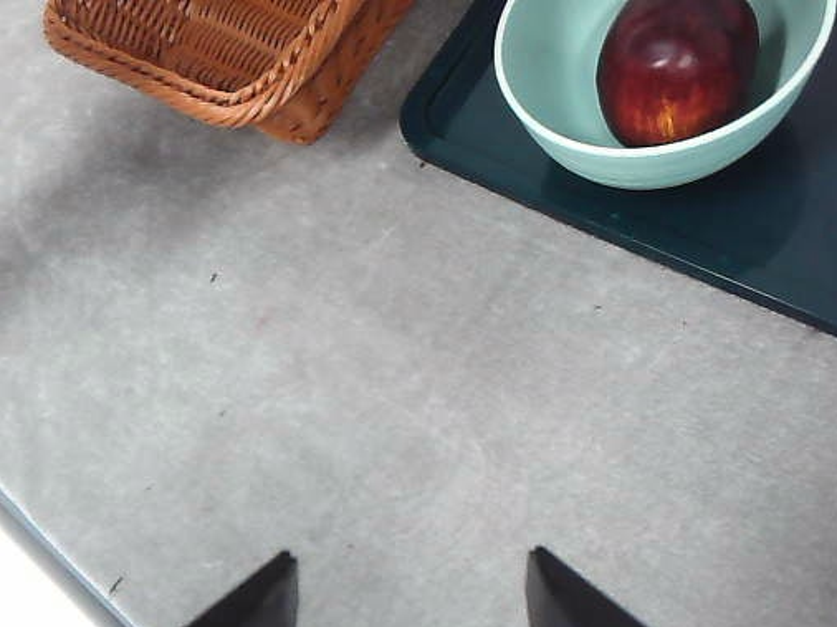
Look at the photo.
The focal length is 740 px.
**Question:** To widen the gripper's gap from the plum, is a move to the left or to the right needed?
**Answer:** Left.

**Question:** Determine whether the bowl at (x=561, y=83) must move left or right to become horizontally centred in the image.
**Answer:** Left.

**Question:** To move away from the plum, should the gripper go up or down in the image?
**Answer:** Down.

